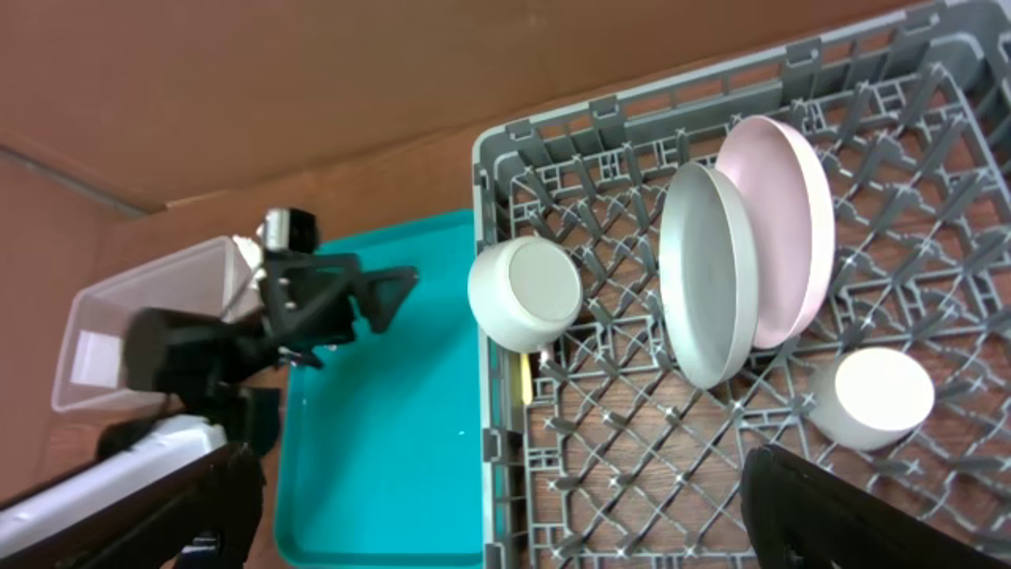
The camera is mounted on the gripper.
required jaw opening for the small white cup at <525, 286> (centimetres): 11.2
